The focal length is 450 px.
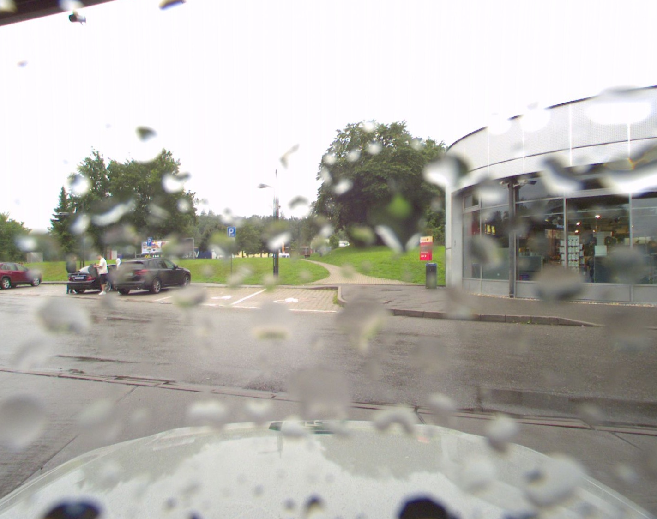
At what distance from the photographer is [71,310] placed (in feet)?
71.0

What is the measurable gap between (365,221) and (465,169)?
101 feet

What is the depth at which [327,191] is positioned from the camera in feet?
148

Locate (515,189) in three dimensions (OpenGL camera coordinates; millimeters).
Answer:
(5744, 2137, -14242)

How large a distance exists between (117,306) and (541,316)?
12.4 metres

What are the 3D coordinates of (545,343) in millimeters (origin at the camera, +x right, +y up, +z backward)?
(3607, -1390, -7817)

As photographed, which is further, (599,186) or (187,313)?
(599,186)

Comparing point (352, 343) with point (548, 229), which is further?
point (548, 229)

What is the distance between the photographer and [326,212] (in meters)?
47.0

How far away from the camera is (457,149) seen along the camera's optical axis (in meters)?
16.5

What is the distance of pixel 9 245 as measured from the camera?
69.9m

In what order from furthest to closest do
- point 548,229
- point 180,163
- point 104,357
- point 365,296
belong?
point 180,163, point 548,229, point 365,296, point 104,357

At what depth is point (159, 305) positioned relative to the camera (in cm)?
1447

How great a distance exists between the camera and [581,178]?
1433 cm

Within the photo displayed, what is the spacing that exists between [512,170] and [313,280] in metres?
12.2

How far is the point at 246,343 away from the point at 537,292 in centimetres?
966

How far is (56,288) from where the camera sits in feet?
86.3

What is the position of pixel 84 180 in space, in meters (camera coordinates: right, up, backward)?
(-30.28, 9.61, -53.29)

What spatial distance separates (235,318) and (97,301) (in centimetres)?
871

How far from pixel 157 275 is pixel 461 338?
15.8 metres

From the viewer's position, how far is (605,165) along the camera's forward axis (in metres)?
12.5

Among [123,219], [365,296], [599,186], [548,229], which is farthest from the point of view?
[123,219]
